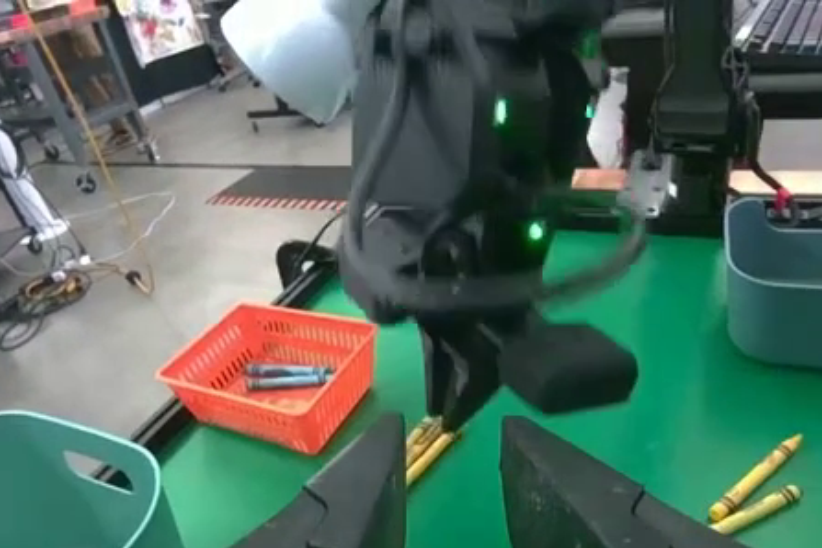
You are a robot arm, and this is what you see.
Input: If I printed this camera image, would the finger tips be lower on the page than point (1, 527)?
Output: No.
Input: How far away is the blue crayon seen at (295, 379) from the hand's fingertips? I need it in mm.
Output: Distance is 419 mm.
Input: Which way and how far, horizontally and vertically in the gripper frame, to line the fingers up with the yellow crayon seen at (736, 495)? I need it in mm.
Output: It's 189 mm to the right and 154 mm down in the gripper's frame.
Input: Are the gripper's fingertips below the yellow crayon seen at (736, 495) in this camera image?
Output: No.
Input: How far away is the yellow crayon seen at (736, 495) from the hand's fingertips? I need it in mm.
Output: Distance is 318 mm.
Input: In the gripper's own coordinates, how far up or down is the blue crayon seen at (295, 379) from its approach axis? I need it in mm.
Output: The up/down offset of the blue crayon seen at (295, 379) from the tool axis, in the gripper's own frame, is 156 mm down.
